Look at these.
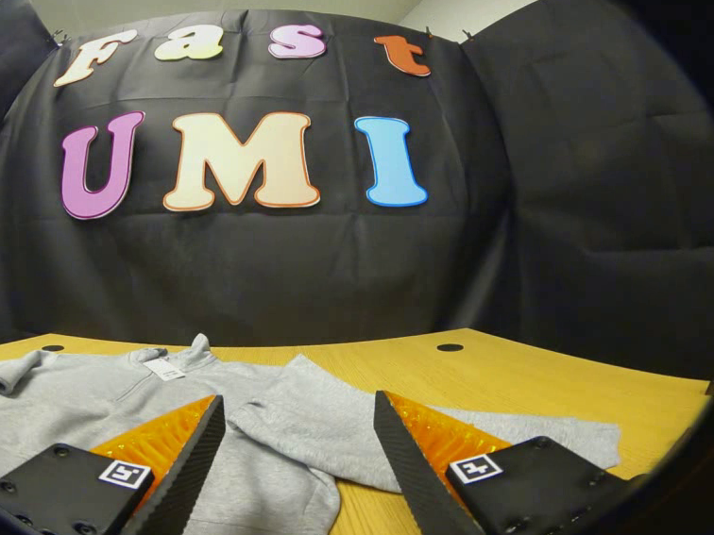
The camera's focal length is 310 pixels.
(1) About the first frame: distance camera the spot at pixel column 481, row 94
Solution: about 36.5 inches
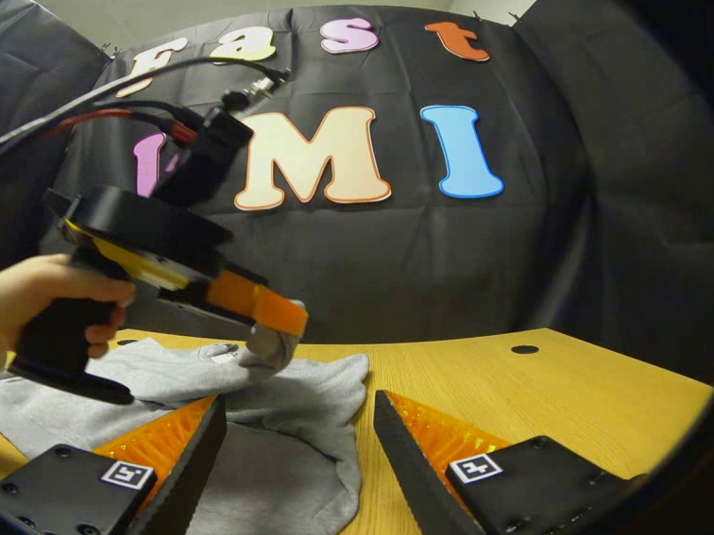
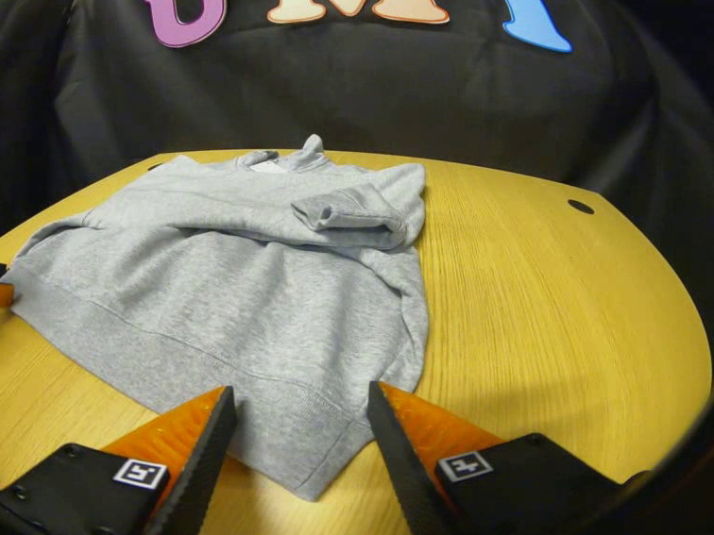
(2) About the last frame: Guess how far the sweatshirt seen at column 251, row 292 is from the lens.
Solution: about 7.4 inches
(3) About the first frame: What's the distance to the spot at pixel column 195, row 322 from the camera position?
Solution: about 24.1 inches
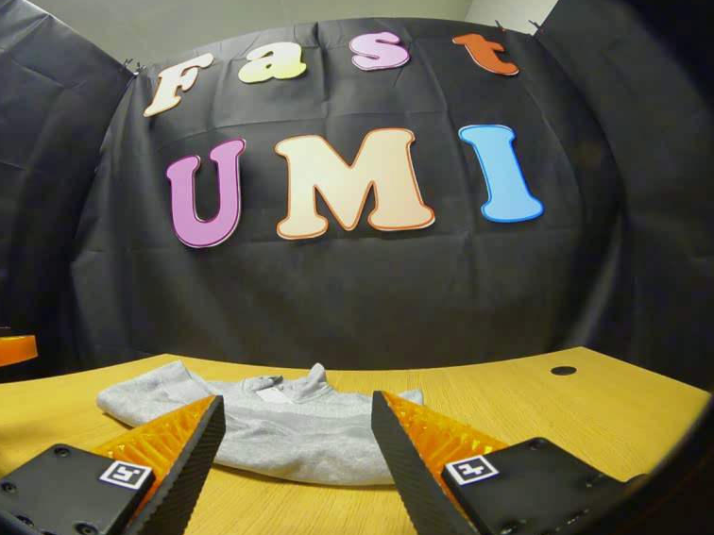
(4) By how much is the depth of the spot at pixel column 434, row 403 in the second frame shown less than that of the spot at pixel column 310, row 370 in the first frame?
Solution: 3.0 inches
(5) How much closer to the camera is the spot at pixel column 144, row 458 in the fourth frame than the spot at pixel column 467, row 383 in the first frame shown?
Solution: 13.5 inches
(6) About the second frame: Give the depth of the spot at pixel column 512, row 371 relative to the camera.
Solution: about 16.5 inches
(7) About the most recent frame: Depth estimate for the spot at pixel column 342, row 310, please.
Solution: about 26.7 inches
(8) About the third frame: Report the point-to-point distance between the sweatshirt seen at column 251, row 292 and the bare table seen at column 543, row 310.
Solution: about 9.2 inches
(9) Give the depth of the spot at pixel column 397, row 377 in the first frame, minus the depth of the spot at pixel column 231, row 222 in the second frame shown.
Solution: -8.8 inches
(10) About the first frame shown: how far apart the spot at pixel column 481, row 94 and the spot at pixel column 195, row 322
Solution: about 51.1 inches
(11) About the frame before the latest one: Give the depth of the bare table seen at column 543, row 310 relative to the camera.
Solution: about 8.7 inches
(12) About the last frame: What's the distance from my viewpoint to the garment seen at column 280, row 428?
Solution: about 13.2 inches
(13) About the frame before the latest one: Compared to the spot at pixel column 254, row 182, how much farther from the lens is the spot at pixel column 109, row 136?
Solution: about 8.7 inches
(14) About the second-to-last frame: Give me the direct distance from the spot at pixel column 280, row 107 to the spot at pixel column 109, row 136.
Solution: about 22.3 inches
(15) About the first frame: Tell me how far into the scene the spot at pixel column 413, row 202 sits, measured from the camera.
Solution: about 30.7 inches
